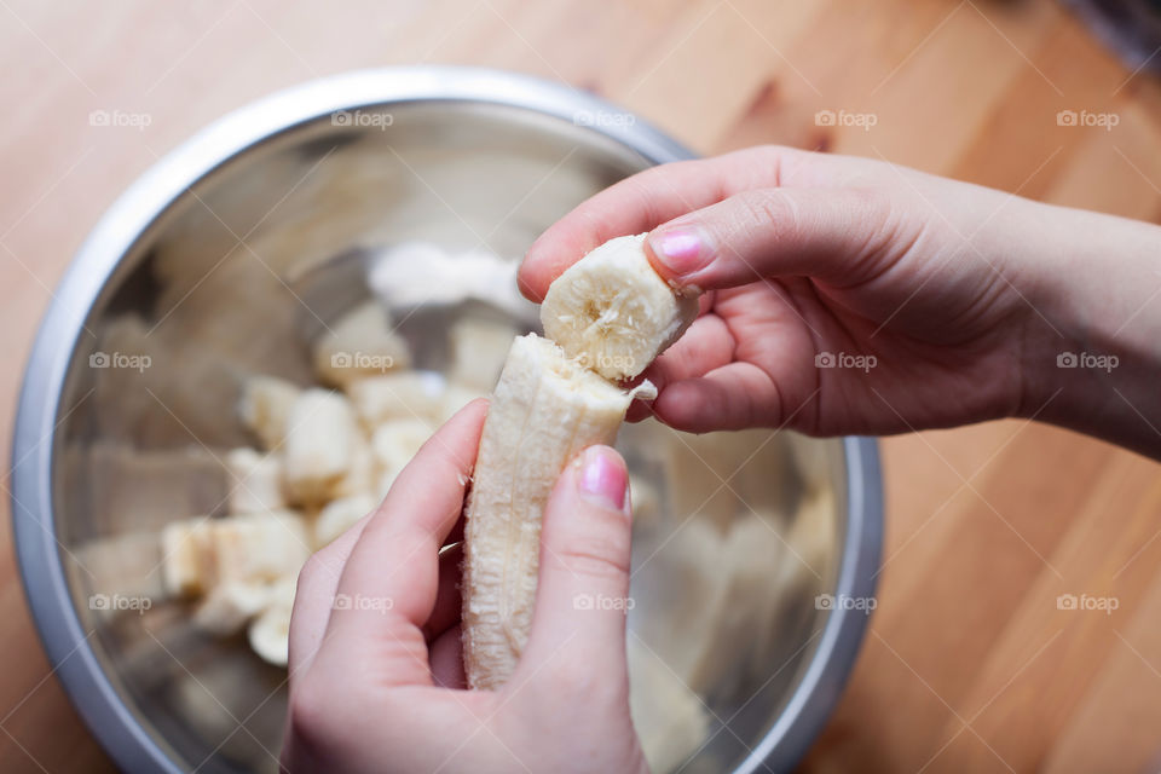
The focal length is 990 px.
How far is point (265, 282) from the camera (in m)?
0.369
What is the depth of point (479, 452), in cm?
26.9
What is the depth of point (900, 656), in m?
0.378
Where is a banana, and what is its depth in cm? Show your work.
Location: (521, 491)
Opposite edges: (471, 685), (562, 353)
Apparent size = √((562 - 471)² + (685 - 353)²) = 344 px
Real size ≈ 9.0 cm
Distance from the camera = focal length × real size / apparent size = 990 × 9.0 / 344 = 25.9 cm
